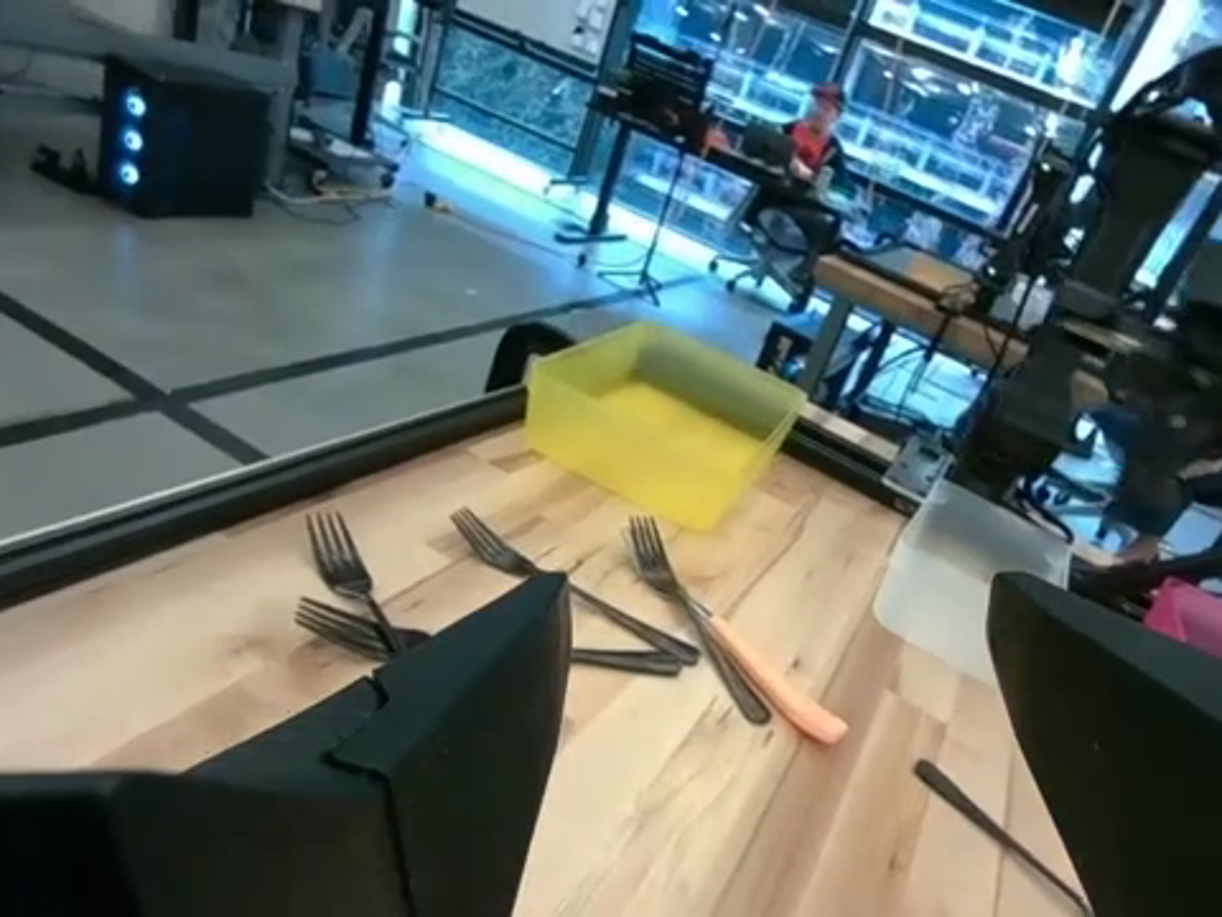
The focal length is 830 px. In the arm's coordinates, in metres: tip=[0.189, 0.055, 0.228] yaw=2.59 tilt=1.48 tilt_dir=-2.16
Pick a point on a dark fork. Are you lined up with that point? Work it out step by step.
Dark fork: at (490, 548)
Going straight down, the gripper lands: below the image
Offset right in the image ≈ -0.063 m
Offset up in the image ≈ 0.353 m
Image right, in the arm's axes = (cos(yaw), sin(yaw)) = (cos(2.59), sin(2.59)) = (-0.852, 0.524)
Image up, in the arm's axes = (-sin(yaw), cos(yaw)) = (-0.524, -0.852)
Move = offset right · image right + offset up · image up = -0.063 · (-0.852, 0.524) + 0.353 · (-0.524, -0.852) = (-0.131, -0.334) m
New position = tip + move = (0.189, 0.055) + (-0.131, -0.334) = (0.058, -0.279) m
Length of the move = √((-0.131)² + (-0.334)²) = 0.359 m
Lined up (within 0.02 m)? 0.359 ≥ 0.02, so no
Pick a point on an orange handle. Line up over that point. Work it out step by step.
Orange handle: at (795, 704)
Going straight down, the gripper lands: below the image
Offset right in the image ≈ 0.133 m
Offset up in the image ≈ 0.280 m
Image right, in the arm's axes = (cos(yaw), sin(yaw)) = (cos(2.59), sin(2.59)) = (-0.852, 0.524)
Image up, in the arm's axes = (-sin(yaw), cos(yaw)) = (-0.524, -0.852)
Move = offset right · image right + offset up · image up = 0.133 · (-0.852, 0.524) + 0.280 · (-0.524, -0.852) = (-0.260, -0.169) m
New position = tip + move = (0.189, 0.055) + (-0.260, -0.169) = (-0.071, -0.114) m
Length of the move = √((-0.260)² + (-0.169)²) = 0.310 m
Lined up already (within 0.02 m)? 0.310 ≥ 0.02, so no
